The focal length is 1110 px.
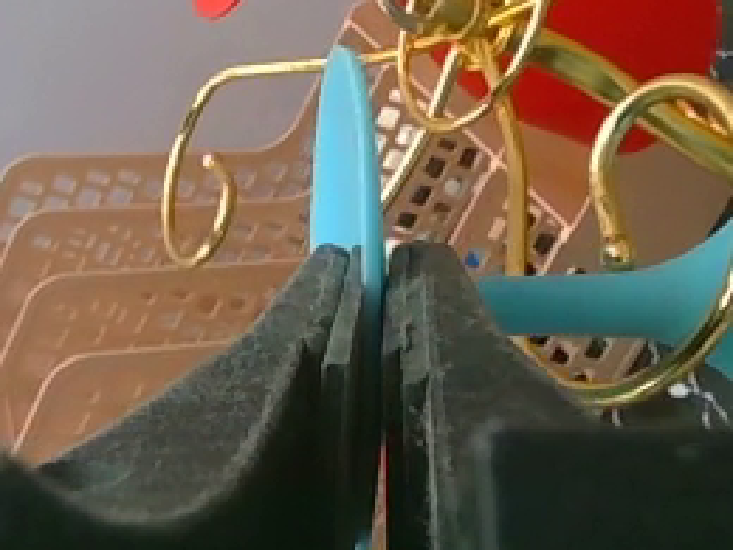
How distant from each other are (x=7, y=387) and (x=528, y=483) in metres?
0.661

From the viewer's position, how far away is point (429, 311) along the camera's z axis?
114 millimetres

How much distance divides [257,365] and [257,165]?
746 millimetres

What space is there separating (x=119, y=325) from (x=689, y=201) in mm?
336

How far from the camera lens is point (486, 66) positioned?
25.4 cm

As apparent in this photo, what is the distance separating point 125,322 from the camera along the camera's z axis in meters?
0.673

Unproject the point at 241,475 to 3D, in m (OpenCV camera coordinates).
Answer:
(-0.008, 0.012, 0.072)

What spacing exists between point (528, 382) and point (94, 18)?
75.4 cm

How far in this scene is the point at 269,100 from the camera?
2.851 feet

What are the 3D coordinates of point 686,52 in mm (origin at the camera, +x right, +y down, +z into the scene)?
(115, -80, 388)

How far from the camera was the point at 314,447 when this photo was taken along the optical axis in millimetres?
100

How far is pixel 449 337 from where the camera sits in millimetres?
106

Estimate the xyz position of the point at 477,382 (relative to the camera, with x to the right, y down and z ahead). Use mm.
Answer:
(9, 9, 94)

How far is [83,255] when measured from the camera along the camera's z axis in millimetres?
729

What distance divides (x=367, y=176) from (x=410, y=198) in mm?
574

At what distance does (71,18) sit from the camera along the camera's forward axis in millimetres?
788

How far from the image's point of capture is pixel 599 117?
386 mm

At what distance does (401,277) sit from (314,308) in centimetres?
1.8
